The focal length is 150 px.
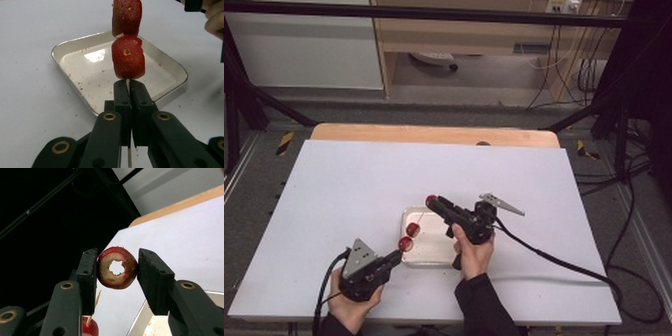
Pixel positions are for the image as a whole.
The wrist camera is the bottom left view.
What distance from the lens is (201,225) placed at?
0.963ft

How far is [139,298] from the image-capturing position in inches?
10.39

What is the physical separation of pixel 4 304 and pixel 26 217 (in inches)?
24.31

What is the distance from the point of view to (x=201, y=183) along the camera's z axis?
4.367ft

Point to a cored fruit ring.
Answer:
[117,268]

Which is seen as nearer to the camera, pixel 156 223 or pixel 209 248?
pixel 209 248

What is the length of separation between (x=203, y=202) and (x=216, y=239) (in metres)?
0.145

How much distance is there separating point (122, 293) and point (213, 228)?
0.659 ft

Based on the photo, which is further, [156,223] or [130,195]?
[130,195]

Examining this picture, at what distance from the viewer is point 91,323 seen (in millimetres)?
125

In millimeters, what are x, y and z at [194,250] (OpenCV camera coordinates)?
(136, -2, 256)

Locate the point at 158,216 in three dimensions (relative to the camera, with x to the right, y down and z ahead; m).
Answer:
(0.146, -0.112, 0.487)

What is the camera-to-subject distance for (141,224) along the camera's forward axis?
51.3 cm

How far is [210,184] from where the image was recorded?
4.255ft

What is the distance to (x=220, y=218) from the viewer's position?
272 millimetres

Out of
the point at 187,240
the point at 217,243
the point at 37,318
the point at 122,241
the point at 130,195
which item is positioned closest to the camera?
the point at 37,318

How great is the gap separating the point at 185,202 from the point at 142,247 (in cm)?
18.9

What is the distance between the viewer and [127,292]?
296 millimetres
